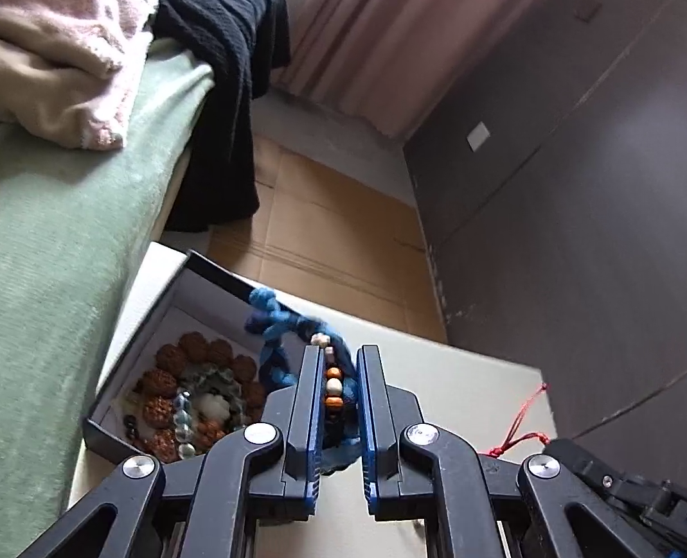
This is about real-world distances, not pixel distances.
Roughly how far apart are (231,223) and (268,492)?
0.915 m

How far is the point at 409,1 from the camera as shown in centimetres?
114.9

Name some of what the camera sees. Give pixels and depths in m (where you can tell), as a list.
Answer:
- open black box (124, 412): 0.181 m
- blue braided bracelet (281, 332)

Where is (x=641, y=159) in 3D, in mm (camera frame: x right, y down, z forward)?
(667, -253, 669)

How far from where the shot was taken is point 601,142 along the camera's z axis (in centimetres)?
77.9

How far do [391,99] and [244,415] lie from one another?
151.5 centimetres

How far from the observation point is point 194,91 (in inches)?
16.81

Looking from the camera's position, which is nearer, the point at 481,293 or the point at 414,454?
the point at 414,454

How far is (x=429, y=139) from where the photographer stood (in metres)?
1.524

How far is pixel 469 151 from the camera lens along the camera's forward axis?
1269mm

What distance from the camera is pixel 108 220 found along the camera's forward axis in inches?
10.23

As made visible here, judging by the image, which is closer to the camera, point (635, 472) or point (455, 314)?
point (635, 472)

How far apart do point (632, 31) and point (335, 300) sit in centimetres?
111.9

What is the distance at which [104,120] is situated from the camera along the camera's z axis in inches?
10.58

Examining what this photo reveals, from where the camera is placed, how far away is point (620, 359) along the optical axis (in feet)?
2.017

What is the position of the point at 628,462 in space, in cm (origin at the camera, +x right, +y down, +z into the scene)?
(51.2, 34.2, 51.9)

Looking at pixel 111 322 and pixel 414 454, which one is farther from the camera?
pixel 111 322
